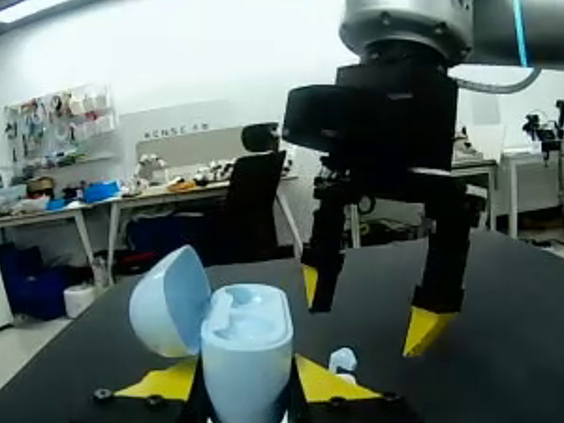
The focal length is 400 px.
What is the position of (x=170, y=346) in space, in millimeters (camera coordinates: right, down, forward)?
(-32, 39, 106)

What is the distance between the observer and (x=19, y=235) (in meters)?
2.87

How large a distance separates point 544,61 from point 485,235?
1.478ft

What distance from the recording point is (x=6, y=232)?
2.86 m

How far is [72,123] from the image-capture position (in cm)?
294.3

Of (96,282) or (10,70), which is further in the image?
(10,70)

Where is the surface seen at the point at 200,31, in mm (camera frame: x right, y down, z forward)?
(-644, -1467, 2937)

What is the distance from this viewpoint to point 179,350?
106 millimetres

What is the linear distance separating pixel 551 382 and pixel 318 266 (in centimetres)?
21.4

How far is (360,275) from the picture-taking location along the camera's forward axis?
1.802ft

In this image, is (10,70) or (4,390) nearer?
(4,390)

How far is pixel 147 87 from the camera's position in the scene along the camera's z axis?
297.8cm

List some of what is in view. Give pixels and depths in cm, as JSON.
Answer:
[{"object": "case", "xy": [245, 354], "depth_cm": 9.6}]

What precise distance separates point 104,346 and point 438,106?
40.1 centimetres

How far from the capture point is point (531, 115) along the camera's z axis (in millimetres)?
2567

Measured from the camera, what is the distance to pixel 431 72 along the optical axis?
0.22 meters

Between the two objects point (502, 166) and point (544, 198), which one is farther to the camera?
point (544, 198)

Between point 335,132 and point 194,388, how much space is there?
148mm
